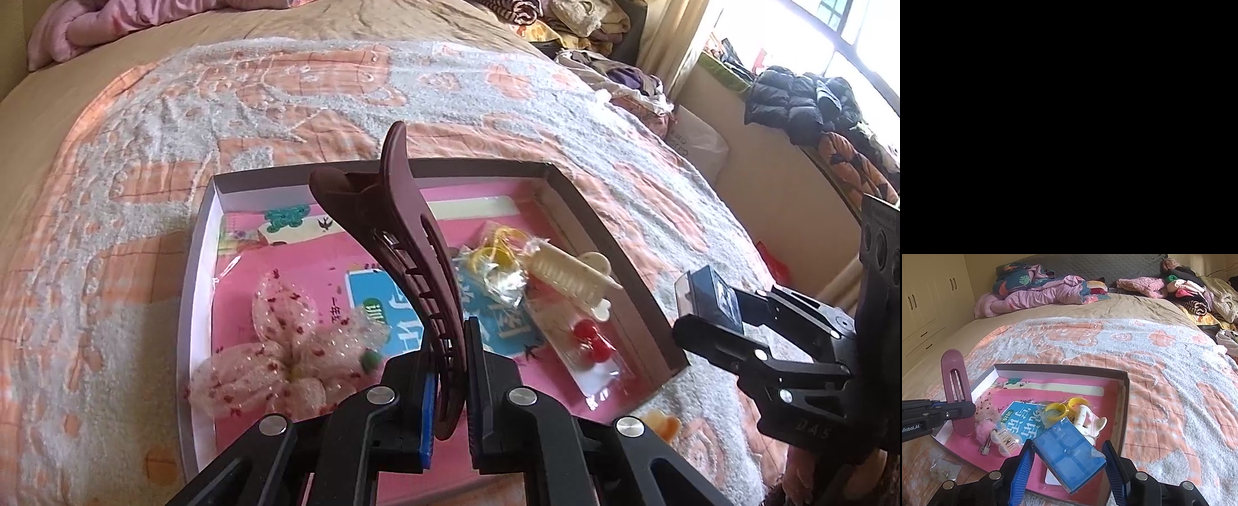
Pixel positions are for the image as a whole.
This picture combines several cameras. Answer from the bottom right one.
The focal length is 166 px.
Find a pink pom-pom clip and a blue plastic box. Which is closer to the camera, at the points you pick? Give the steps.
Pink pom-pom clip: pixel (985, 431), depth ≈ 21.7 cm
Blue plastic box: pixel (1070, 458), depth ≈ 9.4 cm
Comparison: 9.4 < 21.7
Closer: blue plastic box
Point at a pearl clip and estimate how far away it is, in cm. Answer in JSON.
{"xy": [1005, 441], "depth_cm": 20.3}
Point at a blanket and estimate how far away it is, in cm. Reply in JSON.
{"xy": [1190, 393], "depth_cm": 25.7}
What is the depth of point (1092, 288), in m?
1.292
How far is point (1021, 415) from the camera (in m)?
0.272
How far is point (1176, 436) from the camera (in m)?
0.199
